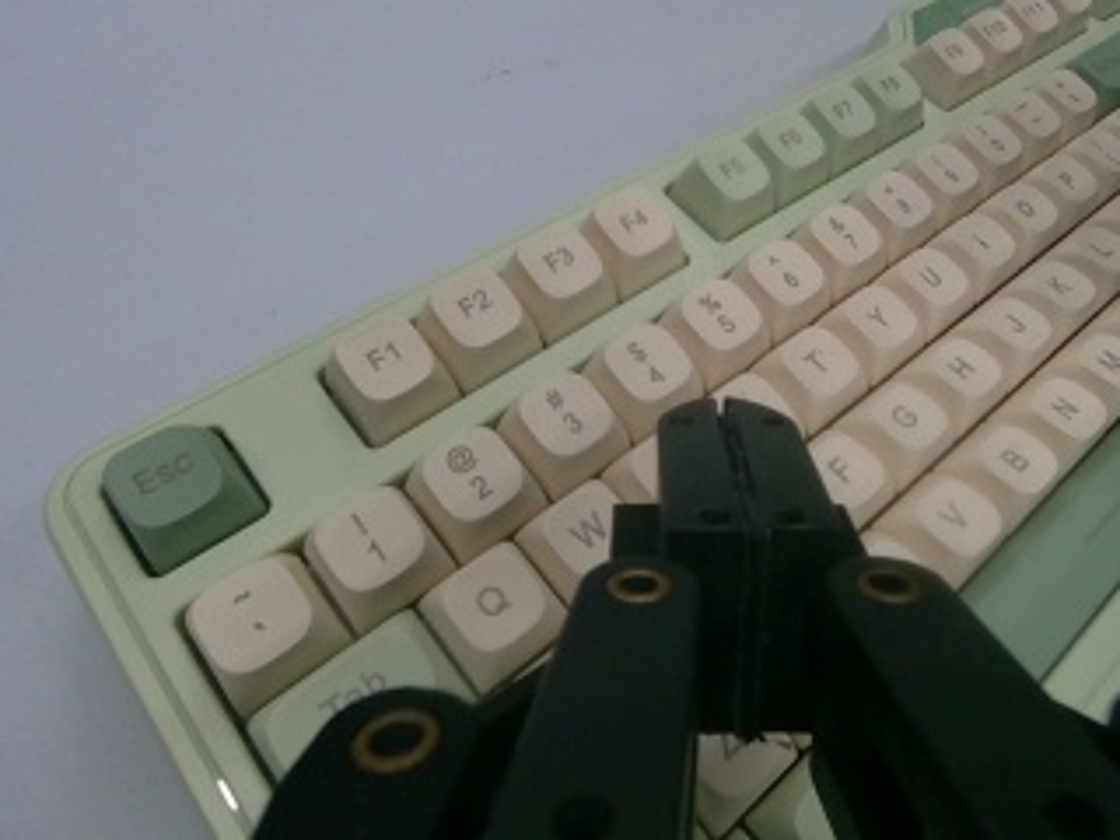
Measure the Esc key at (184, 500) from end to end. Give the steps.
Physical size ≈ 1.9 cm
Edges: (148, 439), (211, 544)
Size in the image = √((211 - 148)² + (544 - 439)²) = 122 px
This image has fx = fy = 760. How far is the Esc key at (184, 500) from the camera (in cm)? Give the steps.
Depth = focal length × physical size / size in the image = 760 × 1.9 / 122 = 11.8 cm
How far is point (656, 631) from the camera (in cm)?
6.5
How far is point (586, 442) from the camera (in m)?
0.131
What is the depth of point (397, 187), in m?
0.210
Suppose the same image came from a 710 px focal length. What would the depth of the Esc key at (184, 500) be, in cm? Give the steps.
Depth = focal length × physical size / size in the image = 710 × 1.9 / 122 = 11.1 cm
